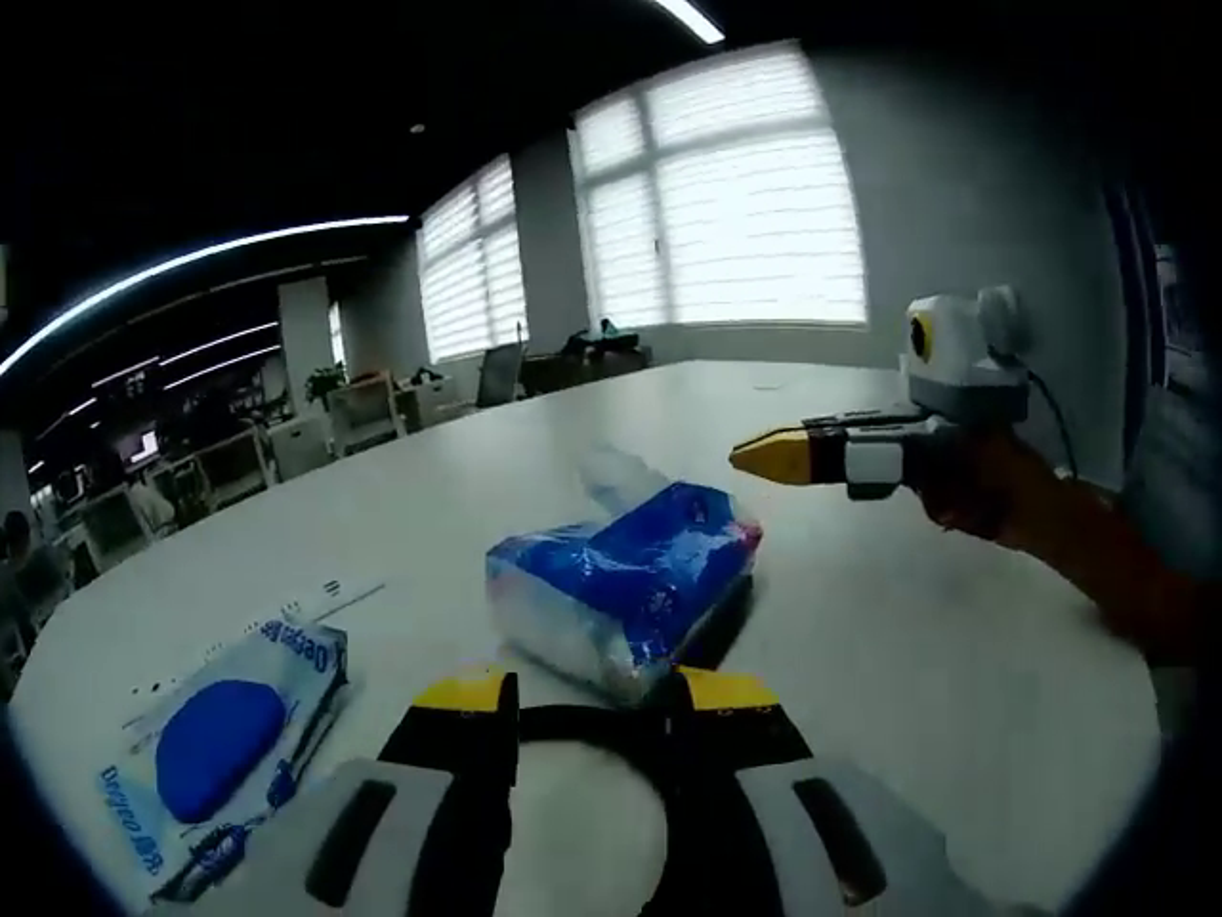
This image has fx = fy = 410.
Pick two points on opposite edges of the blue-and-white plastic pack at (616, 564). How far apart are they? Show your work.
Real size ~ 11.8 cm
Edges: (538, 658), (686, 483)
Apparent size = sqrt((686 - 538)**2 + (658 - 483)**2) = 229 px
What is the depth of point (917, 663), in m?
0.143
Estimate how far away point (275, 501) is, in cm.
53.0
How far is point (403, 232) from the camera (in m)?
3.808
